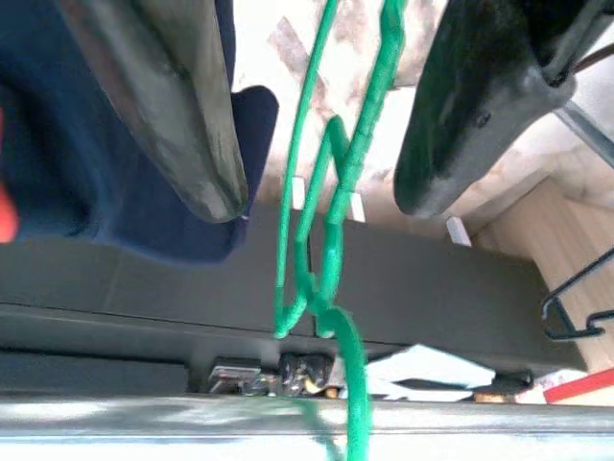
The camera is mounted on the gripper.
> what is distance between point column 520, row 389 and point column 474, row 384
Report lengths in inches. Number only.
5.7
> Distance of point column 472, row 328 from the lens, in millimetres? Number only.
855
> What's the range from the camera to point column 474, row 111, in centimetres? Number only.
6.3
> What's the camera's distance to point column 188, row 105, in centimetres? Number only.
6.2
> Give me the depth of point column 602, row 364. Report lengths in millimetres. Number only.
892
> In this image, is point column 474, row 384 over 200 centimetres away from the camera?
No
